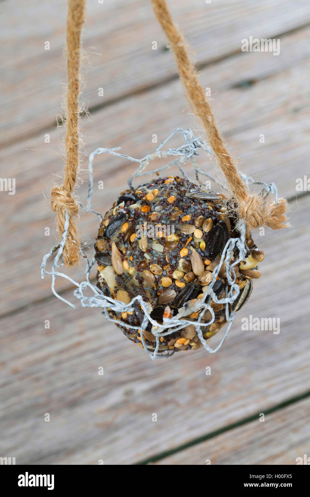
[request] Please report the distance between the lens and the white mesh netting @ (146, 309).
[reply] Estimated at 18.6 cm.
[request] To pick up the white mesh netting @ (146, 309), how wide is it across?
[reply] About 8.5 cm.
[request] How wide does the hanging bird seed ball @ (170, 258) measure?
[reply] About 6.4 cm, judging by the image.
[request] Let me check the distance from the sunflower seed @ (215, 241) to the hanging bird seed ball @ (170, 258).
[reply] approx 1.7 cm
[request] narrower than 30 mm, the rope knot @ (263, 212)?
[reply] yes
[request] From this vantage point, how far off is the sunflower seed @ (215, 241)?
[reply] I'd estimate 18.8 cm.
